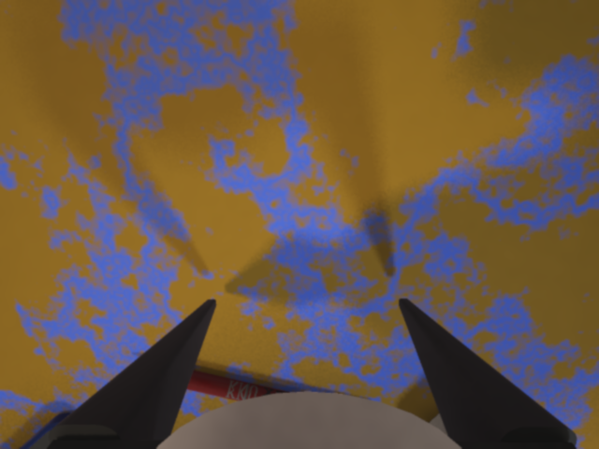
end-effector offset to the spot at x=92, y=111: left: 75 mm / up: 70 mm / forward: 9 mm
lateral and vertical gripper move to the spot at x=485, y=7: right: 54 mm / up: 99 mm
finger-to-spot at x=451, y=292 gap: 59 mm
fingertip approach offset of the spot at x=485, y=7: 8 mm
